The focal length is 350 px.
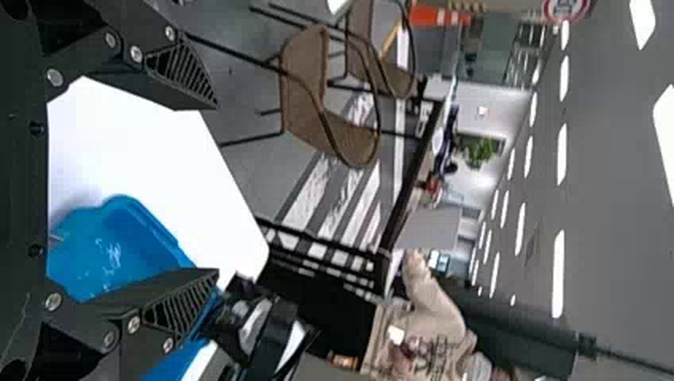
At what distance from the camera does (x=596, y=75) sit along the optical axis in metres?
5.20

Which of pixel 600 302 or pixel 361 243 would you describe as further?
pixel 361 243

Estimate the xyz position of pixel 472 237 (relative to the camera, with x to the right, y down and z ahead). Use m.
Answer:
(3.852, 1.375, 9.764)

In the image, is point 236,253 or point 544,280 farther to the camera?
point 544,280

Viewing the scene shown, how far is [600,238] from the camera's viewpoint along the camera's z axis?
152.08 inches

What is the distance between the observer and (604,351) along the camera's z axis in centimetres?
158.1

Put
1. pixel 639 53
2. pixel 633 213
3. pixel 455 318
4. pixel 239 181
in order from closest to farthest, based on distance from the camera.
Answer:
pixel 455 318, pixel 239 181, pixel 633 213, pixel 639 53

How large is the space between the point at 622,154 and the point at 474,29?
23.415ft

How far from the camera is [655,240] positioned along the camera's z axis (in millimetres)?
2868

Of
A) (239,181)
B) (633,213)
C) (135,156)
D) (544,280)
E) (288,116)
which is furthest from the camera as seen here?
(544,280)

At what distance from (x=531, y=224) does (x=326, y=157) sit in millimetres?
5398

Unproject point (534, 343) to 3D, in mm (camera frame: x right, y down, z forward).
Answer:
(979, 769, 1690)

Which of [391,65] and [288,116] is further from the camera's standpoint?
[391,65]

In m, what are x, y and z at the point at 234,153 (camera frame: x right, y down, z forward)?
(-0.556, -0.195, 1.857)

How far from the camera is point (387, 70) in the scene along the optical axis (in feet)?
6.88

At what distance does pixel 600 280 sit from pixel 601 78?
309.8cm

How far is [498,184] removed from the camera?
9.54 meters

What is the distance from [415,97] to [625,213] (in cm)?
286.3

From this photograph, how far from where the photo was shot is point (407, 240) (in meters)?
1.44

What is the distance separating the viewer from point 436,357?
1641 millimetres

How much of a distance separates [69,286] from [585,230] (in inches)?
204.94

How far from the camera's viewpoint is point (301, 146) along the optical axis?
2.60 metres

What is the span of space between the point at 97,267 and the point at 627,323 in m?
3.99
